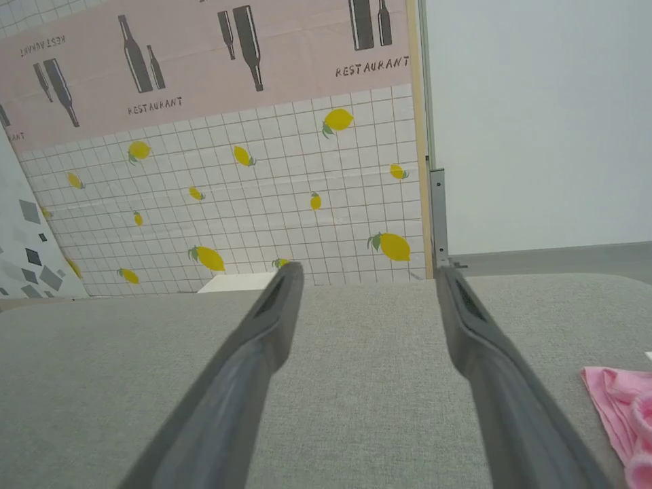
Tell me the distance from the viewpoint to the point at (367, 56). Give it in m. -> 0.689 m.
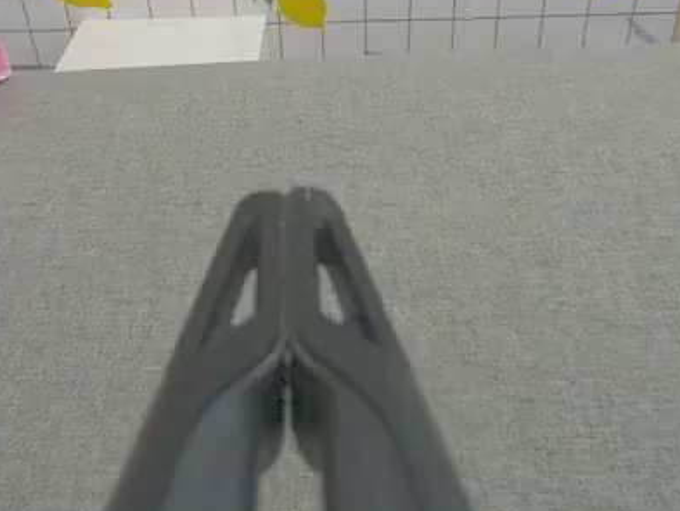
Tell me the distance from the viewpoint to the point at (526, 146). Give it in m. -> 0.353 m.
